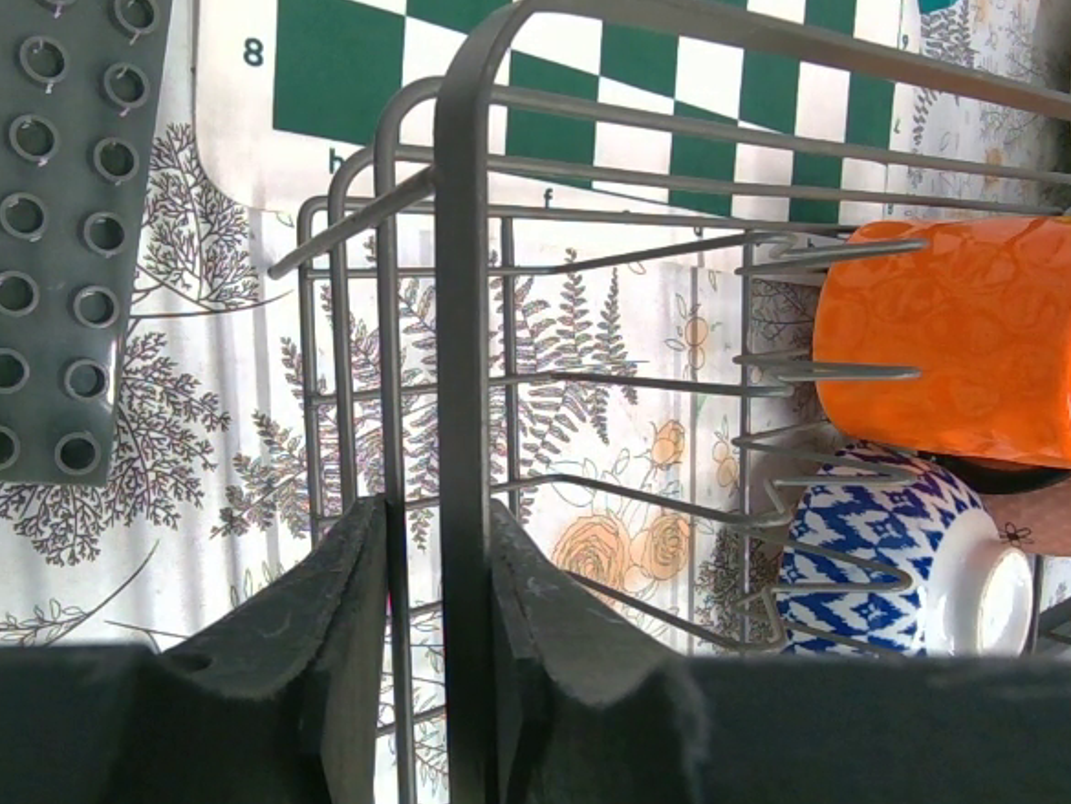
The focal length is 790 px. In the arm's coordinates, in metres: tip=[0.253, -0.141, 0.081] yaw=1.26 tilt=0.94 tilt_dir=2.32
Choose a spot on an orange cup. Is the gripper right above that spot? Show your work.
Orange cup: pixel (989, 343)
Going straight down, the gripper lands at: (279, 463)
Gap right in the image ≈ 0.210 m
Gap up in the image ≈ 0.034 m
Image right, in the arm's axes = (cos(yaw), sin(yaw)) = (cos(1.26), sin(1.26)) = (0.306, 0.952)
Image up, in the arm's axes = (-sin(yaw), cos(yaw)) = (-0.952, 0.306)
Move = gap right × image right + gap up × image up = 0.210 × (0.306, 0.952) + 0.034 × (-0.952, 0.306) = (0.032, 0.210) m
Target = tip + move = (0.253, -0.141) + (0.032, 0.210) = (0.285, 0.069) m
Distance to move = √(0.032² + 0.210²) = 0.212 m
Lined up (within 0.02 m)? 0.212 ≥ 0.02, so no
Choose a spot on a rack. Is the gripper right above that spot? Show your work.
Rack: pixel (464, 242)
Going straight down, the gripper lands at: (279, 463)
Gap right in the image ≈ -0.024 m, ignoring height (the point only appears right of the landing spot because of the viewpoint)
Gap up in the image ≈ 0.045 m
Image right, in the arm's axes = (cos(yaw), sin(yaw)) = (cos(1.26), sin(1.26)) = (0.306, 0.952)
Image up, in the arm's axes = (-sin(yaw), cos(yaw)) = (-0.952, 0.306)
Move = gap right × image right + gap up × image up = -0.024 × (0.306, 0.952) + 0.045 × (-0.952, 0.306) = (-0.050, -0.009) m
Target = tip + move = (0.253, -0.141) + (-0.050, -0.009) = (0.203, -0.150) m
Distance to move = √((-0.050)² + (-0.009)²) = 0.051 m
Lined up (within 0.02 m)? 0.051 ≥ 0.02, so no
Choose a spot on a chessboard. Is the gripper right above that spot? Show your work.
Chessboard: pixel (581, 77)
Going straight down, the gripper lands at: (279, 463)
Gap right in the image ≈ 0.101 m
Gap up in the image ≈ 0.117 m
Image right, in the arm's axes = (cos(yaw), sin(yaw)) = (cos(1.26), sin(1.26)) = (0.306, 0.952)
Image up, in the arm's axes = (-sin(yaw), cos(yaw)) = (-0.952, 0.306)
Move = gap right × image right + gap up × image up = 0.101 × (0.306, 0.952) + 0.117 × (-0.952, 0.306) = (-0.080, 0.132) m
Target = tip + move = (0.253, -0.141) + (-0.080, 0.132) = (0.173, -0.009) m
Distance to move = √((-0.080)² + 0.132²) = 0.154 m
Lined up (within 0.02 m)? 0.154 ≥ 0.02, so no
